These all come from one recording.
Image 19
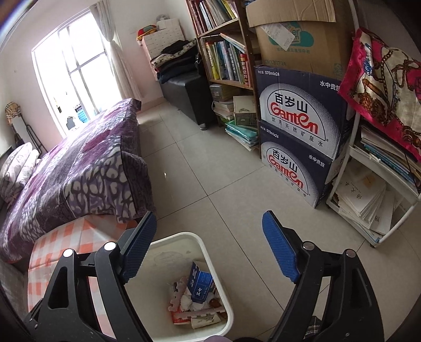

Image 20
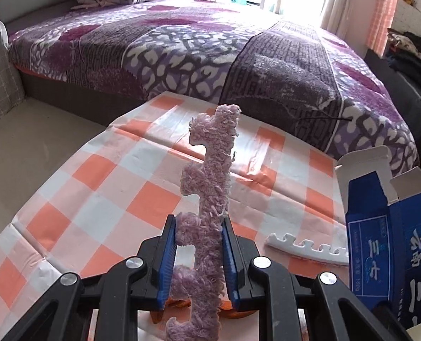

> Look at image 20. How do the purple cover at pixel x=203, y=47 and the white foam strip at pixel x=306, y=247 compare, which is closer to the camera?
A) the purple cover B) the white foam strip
B)
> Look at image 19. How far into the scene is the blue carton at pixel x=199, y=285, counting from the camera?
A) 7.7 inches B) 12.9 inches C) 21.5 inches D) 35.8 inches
B)
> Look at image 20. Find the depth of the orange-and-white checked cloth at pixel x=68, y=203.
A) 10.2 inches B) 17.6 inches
A)
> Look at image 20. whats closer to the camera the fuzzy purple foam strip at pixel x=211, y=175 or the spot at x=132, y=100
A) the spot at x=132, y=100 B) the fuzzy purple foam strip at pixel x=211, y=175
B)
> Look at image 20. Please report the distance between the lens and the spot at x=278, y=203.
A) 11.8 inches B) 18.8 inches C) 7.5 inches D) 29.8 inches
A)
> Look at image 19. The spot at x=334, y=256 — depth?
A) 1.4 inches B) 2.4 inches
B)
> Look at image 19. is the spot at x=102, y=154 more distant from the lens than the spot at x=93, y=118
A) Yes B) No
B)
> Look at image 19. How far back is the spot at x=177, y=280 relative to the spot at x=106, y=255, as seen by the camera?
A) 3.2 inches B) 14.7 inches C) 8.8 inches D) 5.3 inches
B)
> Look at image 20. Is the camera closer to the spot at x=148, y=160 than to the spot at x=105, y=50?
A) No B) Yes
B)
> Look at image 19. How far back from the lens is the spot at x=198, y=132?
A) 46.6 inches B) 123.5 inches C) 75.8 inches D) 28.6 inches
A)
